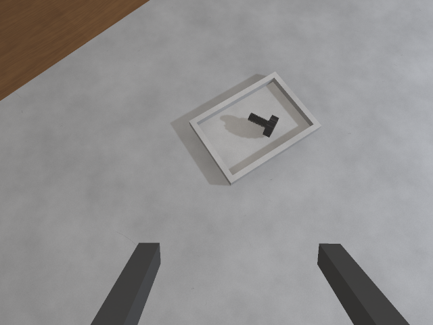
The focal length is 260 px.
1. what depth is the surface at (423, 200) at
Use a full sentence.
The estimated depth of the surface at (423, 200) from the camera is 27.8 centimetres.
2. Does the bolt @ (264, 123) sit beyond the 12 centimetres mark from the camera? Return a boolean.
True
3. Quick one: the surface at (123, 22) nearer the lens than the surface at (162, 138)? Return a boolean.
False
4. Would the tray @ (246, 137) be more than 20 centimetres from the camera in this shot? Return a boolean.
True
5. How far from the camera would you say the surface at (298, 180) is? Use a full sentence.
From where the picture was taken, the surface at (298, 180) is about 28.8 centimetres away.
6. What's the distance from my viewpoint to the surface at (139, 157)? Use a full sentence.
The surface at (139, 157) lies at roughly 30.1 centimetres from the camera.
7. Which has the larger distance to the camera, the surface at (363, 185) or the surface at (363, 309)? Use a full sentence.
Between the surface at (363, 185) and the surface at (363, 309), the more distant from the lens is the surface at (363, 185).
